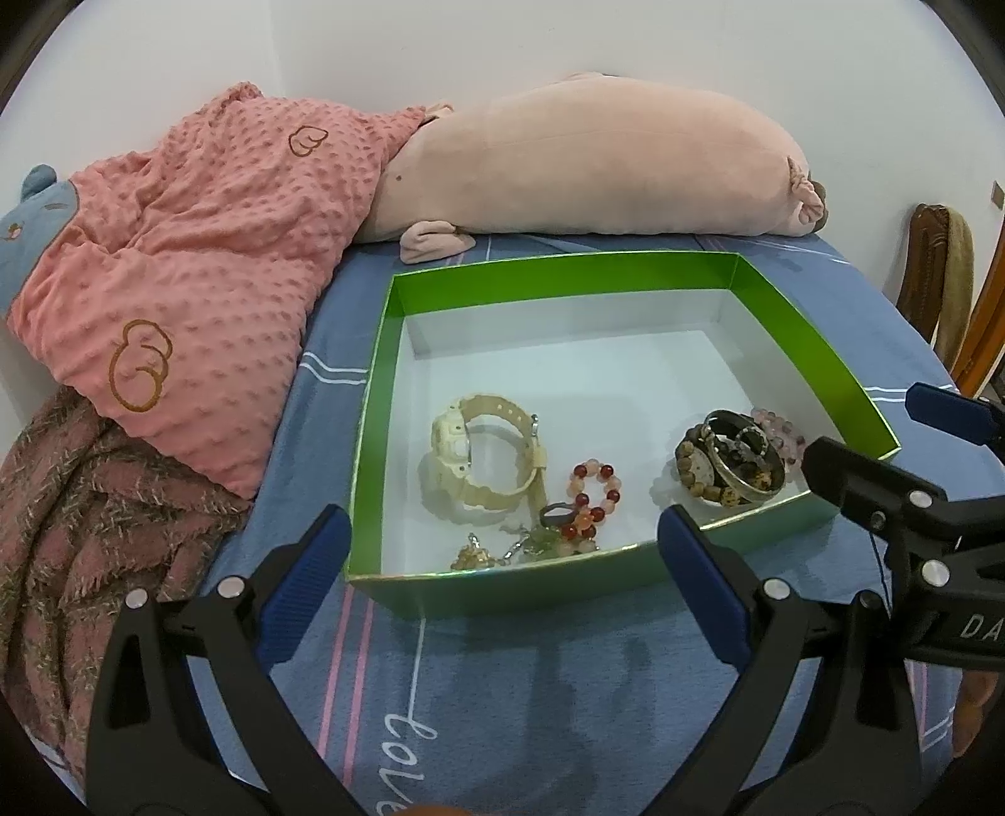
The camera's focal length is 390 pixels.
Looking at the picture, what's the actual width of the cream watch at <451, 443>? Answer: Approximately 0.060 metres.
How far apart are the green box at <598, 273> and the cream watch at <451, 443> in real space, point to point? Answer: Approximately 0.163 metres.
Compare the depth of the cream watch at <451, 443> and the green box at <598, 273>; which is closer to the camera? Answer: The cream watch.
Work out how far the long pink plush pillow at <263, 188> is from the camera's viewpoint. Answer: Approximately 0.292 metres.
